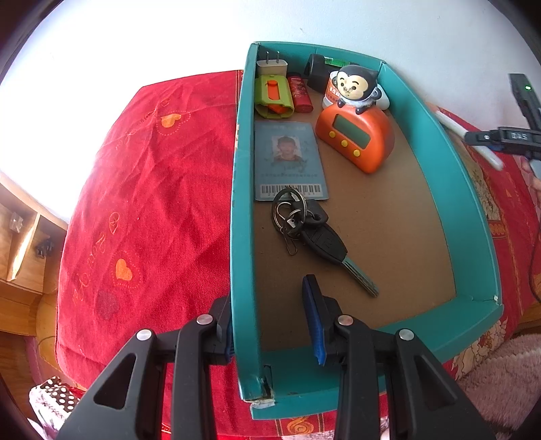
(1) Range to pixel <288, 313> in mm?
Solution: 131
(2) Range to pixel <272, 188> in mm?
Solution: 163
(3) Range to pixel <399, 84> in mm?
Solution: 191
(4) Range to pixel <416, 171> in mm?
Solution: 190
(5) Range to pixel <383, 290> in mm?
Solution: 138
(6) Range to pixel <211, 317> in mm?
Solution: 72
(7) distance from pixel <416, 171> to pixel <211, 317> in mm?
Solution: 244
